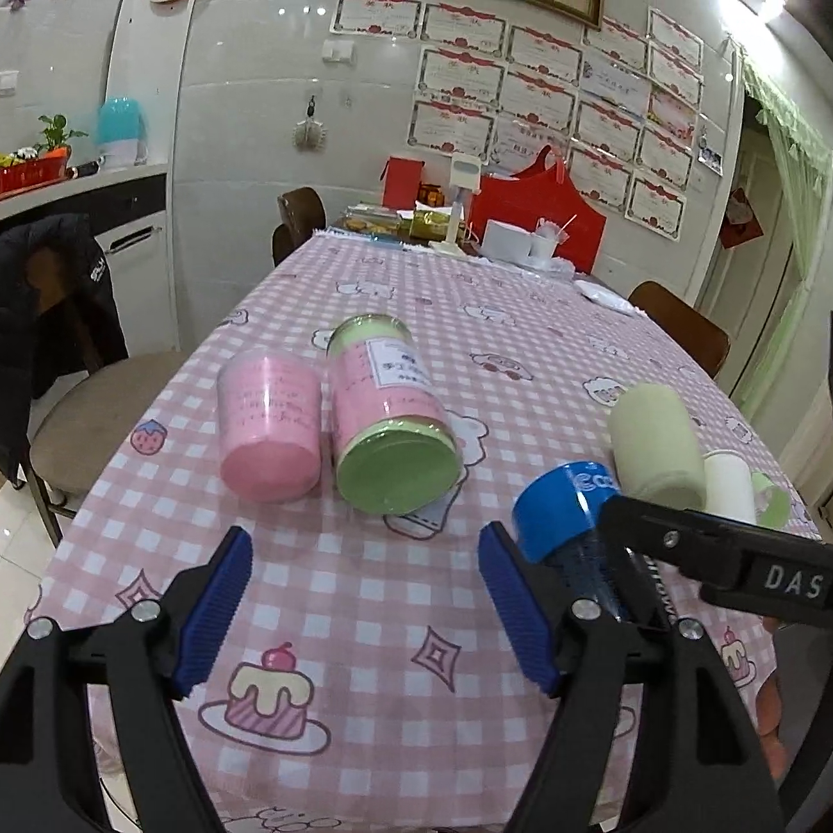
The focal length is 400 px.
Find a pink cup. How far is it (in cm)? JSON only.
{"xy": [269, 391], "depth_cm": 20.7}
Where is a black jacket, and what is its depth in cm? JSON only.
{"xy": [27, 351], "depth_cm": 57.8}
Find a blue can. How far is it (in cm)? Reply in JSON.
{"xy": [557, 510], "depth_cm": 17.5}
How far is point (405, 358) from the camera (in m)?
0.236
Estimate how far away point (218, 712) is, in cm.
12.6
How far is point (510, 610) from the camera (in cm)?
8.7
